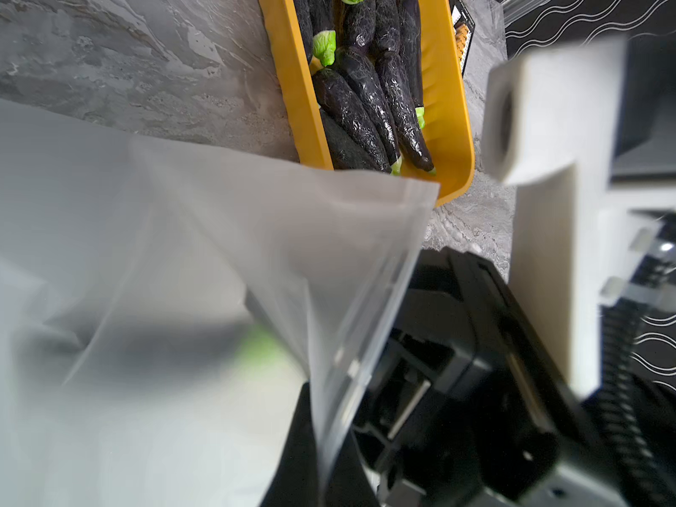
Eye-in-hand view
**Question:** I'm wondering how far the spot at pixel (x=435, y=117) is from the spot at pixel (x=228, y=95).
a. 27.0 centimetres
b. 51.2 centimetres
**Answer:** a. 27.0 centimetres

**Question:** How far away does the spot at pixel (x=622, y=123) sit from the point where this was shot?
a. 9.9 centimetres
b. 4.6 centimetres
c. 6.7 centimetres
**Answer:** c. 6.7 centimetres

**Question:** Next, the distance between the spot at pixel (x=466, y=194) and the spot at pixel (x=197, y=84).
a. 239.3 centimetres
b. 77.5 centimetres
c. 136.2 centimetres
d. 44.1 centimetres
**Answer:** d. 44.1 centimetres

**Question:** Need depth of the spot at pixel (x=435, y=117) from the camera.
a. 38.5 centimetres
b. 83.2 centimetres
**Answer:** a. 38.5 centimetres

